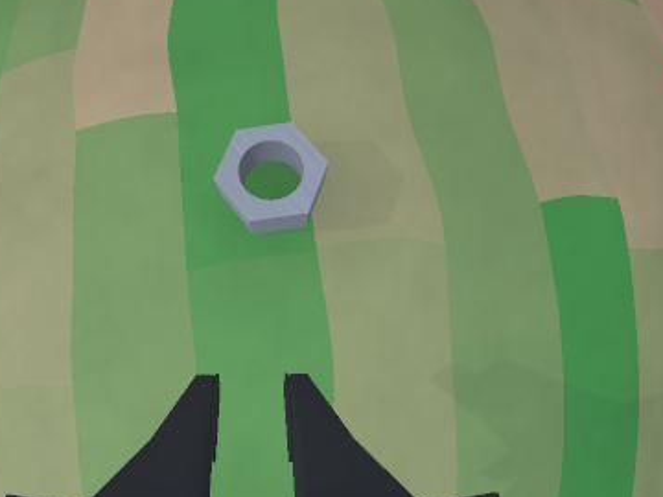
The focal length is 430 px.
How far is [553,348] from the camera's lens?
17.9 cm

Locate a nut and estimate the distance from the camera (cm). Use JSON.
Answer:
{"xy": [262, 151], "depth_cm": 17.3}

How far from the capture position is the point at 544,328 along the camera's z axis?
0.592ft

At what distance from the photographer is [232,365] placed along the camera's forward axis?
165 mm

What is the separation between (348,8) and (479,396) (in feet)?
0.648

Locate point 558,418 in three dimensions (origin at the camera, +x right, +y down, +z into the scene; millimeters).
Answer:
(110, 74, 173)

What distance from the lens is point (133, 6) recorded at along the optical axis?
0.650 feet

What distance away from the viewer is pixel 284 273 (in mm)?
174

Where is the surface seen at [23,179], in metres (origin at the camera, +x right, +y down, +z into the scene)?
(-0.149, -0.039, 0.173)

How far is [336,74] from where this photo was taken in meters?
0.196

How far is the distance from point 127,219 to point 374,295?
11.1 centimetres

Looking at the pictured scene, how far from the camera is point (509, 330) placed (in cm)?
17.9

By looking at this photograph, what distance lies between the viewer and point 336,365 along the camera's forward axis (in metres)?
0.169
